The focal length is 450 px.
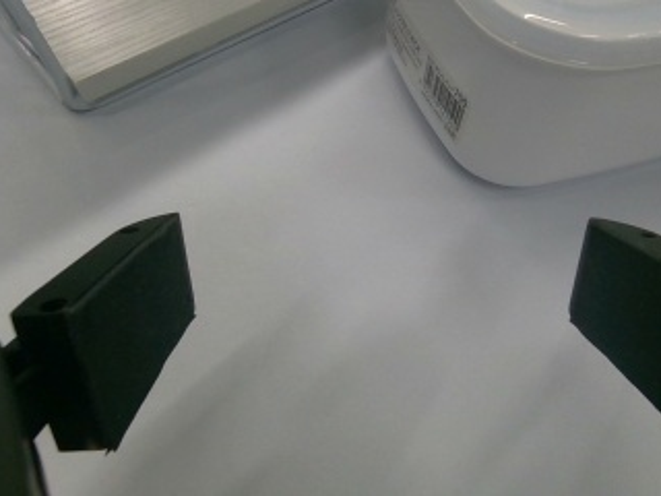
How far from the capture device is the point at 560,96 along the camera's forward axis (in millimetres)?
117

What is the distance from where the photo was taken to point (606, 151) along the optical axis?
0.474 ft

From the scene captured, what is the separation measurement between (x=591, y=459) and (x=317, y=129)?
137 millimetres

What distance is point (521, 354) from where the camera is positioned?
0.125 m

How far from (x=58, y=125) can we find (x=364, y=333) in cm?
14.1

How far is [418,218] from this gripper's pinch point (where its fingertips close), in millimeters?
44

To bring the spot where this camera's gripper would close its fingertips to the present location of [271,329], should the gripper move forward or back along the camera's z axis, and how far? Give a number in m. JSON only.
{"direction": "forward", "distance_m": 0.018}

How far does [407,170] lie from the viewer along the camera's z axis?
162 mm

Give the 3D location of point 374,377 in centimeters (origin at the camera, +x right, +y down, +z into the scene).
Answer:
(1.2, 3.5, 12.2)

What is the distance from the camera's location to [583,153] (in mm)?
141

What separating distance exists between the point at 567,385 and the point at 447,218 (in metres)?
0.063

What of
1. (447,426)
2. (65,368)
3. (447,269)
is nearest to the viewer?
(65,368)

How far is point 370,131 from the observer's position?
172mm

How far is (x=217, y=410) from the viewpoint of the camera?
0.117 metres

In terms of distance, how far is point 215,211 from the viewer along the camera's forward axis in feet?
0.498

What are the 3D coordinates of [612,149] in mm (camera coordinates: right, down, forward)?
(94, -33, 144)

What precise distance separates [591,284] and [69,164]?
168mm

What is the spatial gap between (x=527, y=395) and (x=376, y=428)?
0.042 metres

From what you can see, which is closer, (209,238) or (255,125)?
(209,238)

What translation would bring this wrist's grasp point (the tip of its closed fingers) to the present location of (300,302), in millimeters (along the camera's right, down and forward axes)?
(-24, 14, 23)

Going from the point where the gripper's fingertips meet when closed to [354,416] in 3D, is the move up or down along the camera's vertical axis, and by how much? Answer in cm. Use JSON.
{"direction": "down", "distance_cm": 4.2}

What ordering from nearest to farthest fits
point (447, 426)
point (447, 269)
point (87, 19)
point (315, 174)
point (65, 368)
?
point (65, 368) → point (447, 426) → point (447, 269) → point (315, 174) → point (87, 19)

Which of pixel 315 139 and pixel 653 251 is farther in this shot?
pixel 315 139

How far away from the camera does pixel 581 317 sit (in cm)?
9.5

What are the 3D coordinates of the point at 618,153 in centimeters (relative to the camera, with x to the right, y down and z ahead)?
(9.8, -3.2, 14.8)

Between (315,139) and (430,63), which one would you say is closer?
(430,63)

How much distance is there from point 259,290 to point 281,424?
0.040 m
